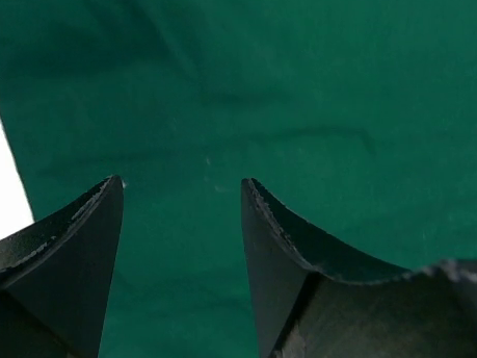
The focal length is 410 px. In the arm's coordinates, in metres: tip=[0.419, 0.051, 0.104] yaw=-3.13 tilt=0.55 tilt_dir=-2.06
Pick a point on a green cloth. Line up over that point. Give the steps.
Green cloth: at (317, 41)
Where the gripper would land: (146, 111)
Gap right in the picture ≈ 0.102 m
Gap up in the picture ≈ 0.033 m
Picture right, in the arm's axes = (cos(yaw), sin(yaw)) = (cos(-3.13), sin(-3.13)) = (-1.000, -0.012)
Picture up, in the arm's axes = (-sin(yaw), cos(yaw)) = (0.012, -1.000)
Move = gap right × picture right + gap up × picture up = 0.102 × (-1.000, -0.012) + 0.033 × (0.012, -1.000) = (-0.102, -0.034) m
New position = tip + move = (0.419, 0.051) + (-0.102, -0.034) = (0.317, 0.017) m
Length of the move = √((-0.102)² + (-0.034)²) = 0.108 m
Lined up before moving (within 0.02 m)? 0.108 ≥ 0.02, so no
